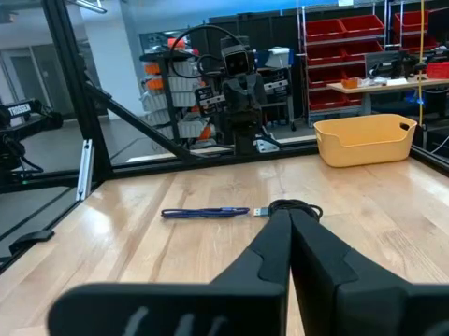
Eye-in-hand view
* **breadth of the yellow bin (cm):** 19.1
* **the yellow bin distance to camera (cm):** 72.3
